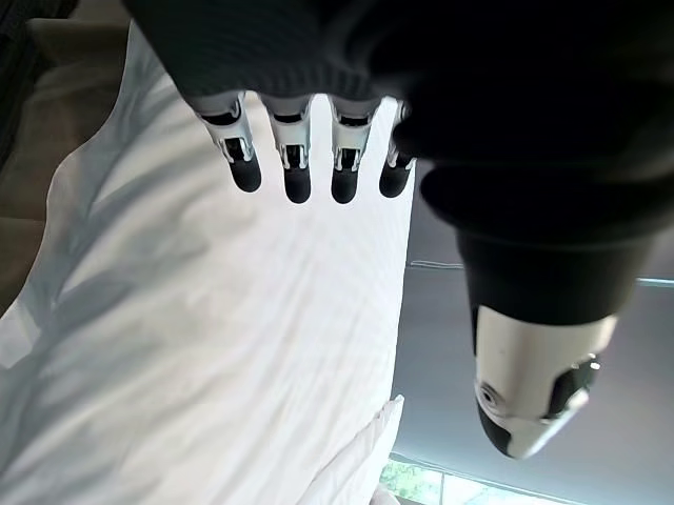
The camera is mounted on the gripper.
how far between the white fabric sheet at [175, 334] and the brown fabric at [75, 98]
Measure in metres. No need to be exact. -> 0.25 m
